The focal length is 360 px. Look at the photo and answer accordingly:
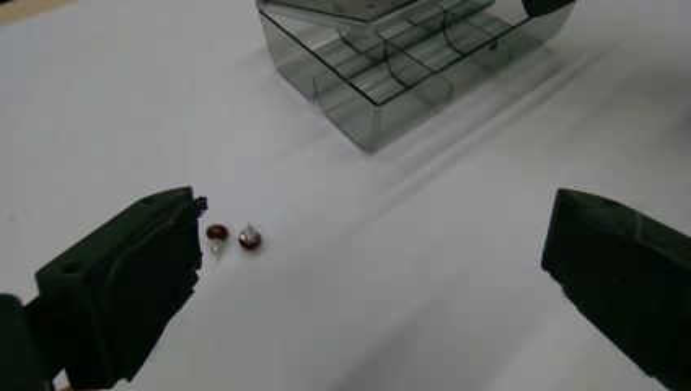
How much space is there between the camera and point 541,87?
25.0cm

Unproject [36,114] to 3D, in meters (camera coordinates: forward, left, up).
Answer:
(0.251, 0.222, 0.058)

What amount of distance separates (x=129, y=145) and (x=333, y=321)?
178 mm

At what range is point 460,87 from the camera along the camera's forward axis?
0.741 feet

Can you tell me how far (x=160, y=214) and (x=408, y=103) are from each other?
154mm

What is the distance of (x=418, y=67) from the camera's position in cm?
26.3

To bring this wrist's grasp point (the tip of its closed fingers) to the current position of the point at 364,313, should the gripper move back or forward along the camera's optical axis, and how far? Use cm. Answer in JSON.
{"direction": "forward", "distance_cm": 5.7}

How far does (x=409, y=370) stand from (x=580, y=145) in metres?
0.173

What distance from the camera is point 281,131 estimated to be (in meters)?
0.235

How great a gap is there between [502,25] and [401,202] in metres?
0.196

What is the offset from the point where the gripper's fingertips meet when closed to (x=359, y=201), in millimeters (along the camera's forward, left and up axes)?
(92, 2, -1)

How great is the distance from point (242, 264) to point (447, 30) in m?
0.235

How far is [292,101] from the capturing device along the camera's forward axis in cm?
25.0

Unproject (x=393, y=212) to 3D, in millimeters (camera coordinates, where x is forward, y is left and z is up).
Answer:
(198, -27, -9)

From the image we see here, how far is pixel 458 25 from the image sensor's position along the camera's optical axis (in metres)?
0.286

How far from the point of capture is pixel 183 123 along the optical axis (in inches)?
9.53

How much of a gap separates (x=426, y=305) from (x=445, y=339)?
1.7 centimetres

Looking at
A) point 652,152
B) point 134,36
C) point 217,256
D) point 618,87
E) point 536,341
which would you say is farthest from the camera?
point 134,36

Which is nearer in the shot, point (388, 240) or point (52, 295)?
point (52, 295)

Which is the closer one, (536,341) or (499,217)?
(536,341)

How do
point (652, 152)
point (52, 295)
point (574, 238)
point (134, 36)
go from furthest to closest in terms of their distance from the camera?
1. point (134, 36)
2. point (652, 152)
3. point (574, 238)
4. point (52, 295)

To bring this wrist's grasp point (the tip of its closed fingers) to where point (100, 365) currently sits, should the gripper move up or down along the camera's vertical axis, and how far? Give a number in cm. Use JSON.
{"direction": "down", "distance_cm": 2.7}

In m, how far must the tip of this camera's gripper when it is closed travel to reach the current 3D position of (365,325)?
0.080

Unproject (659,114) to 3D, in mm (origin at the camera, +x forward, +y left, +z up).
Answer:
(232, -207, 53)

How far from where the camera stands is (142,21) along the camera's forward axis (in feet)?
1.028

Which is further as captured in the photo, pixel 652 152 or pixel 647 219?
pixel 652 152

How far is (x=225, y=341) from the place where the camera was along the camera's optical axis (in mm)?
164
